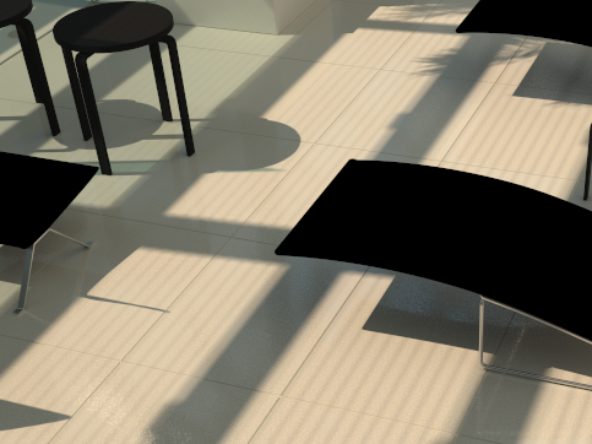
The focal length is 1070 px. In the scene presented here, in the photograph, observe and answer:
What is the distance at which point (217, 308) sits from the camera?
17.5ft

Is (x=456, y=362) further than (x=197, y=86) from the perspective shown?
No

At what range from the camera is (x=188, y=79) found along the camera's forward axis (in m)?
7.75

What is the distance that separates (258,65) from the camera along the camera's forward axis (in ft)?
25.8

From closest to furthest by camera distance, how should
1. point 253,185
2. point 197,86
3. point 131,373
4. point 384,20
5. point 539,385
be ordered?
1. point 539,385
2. point 131,373
3. point 253,185
4. point 197,86
5. point 384,20

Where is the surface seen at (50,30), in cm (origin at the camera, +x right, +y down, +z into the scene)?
(-184, -141, 870)

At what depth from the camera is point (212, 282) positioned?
18.2 ft

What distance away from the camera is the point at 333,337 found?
5.05 meters

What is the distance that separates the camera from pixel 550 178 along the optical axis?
6.17 m

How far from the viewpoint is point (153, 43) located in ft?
22.8

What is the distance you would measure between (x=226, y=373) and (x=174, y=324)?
0.49 m

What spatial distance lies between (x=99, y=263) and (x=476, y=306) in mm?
2013

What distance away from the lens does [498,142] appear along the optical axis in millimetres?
6593

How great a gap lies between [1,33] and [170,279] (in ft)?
11.0

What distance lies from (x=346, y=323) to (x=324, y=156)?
1.72 meters

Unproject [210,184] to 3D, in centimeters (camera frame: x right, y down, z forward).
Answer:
(-49, -20, 643)

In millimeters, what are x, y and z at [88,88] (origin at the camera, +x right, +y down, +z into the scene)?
(-1150, -718, 6357)

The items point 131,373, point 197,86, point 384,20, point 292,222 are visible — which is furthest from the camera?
point 384,20

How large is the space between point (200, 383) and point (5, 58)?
4.22 m

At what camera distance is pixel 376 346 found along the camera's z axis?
496 cm

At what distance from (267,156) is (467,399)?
256 centimetres

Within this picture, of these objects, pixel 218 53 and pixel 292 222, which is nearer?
pixel 292 222

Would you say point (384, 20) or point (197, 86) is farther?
point (384, 20)
